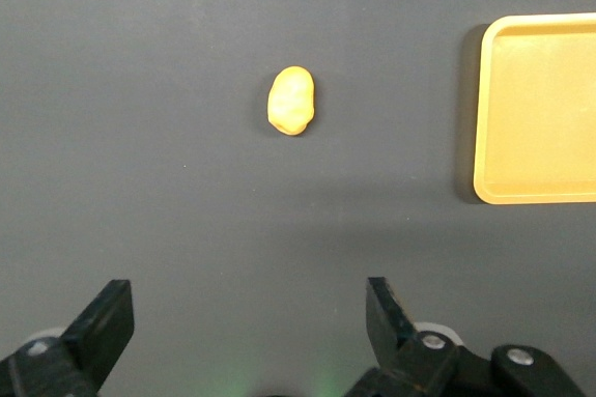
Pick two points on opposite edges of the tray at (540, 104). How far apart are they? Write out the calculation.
True size ≈ 26.1 cm
Edges: (538, 16), (538, 202)
Size in pixels = 202 - 16 = 186 px
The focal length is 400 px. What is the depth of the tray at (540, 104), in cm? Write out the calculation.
Depth = focal length · true size / size in pixels = 400 · 26.1 / 186 = 56.1 cm
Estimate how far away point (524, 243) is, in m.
0.62
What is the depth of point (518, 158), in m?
0.59
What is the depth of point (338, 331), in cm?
65.4
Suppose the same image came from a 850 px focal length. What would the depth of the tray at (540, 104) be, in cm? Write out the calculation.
Depth = focal length · true size / size in pixels = 850 · 26.1 / 186 = 119.3 cm
